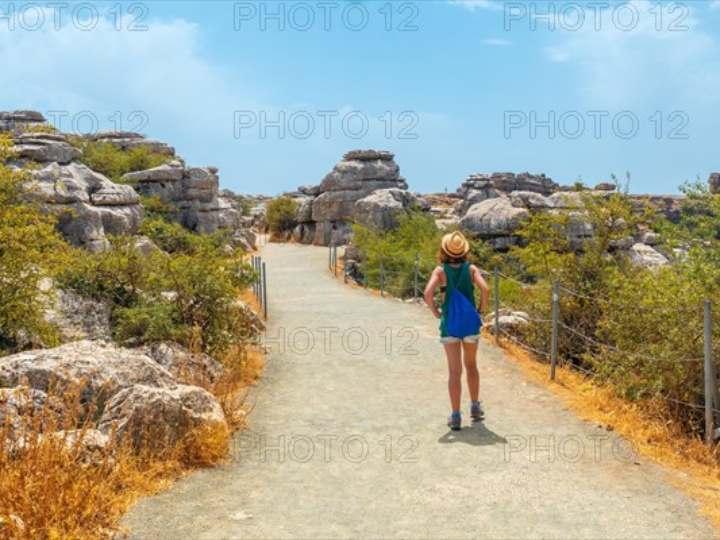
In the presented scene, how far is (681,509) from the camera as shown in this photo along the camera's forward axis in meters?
5.21

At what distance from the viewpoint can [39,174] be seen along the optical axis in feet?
72.6

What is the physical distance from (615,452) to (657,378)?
1.53m

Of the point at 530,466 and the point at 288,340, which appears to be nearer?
the point at 530,466

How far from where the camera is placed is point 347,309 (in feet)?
54.7

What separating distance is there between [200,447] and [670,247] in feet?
20.1

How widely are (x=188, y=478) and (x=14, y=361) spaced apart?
8.32 ft

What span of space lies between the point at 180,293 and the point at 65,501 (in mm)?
6415

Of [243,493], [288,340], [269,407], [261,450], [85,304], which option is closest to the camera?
[243,493]

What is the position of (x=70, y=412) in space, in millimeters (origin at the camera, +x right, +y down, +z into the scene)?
(-2088, 1030, 4700)

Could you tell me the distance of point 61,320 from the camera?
1033cm

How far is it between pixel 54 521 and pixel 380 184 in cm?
3641

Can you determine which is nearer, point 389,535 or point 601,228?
point 389,535

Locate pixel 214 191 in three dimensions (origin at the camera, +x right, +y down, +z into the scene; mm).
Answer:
(-8182, -4432, 36423)

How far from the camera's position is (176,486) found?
224 inches

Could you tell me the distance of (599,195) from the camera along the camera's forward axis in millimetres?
11889

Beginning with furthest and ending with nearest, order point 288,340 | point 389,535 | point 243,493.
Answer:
1. point 288,340
2. point 243,493
3. point 389,535

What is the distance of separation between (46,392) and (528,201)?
1816 centimetres

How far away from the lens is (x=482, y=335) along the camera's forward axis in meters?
12.4

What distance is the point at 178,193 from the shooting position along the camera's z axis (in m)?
34.7

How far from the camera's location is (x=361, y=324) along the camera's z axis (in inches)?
567

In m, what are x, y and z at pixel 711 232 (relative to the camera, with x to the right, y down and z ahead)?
(4.19, -0.44, 7.69)

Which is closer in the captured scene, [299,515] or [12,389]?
[299,515]
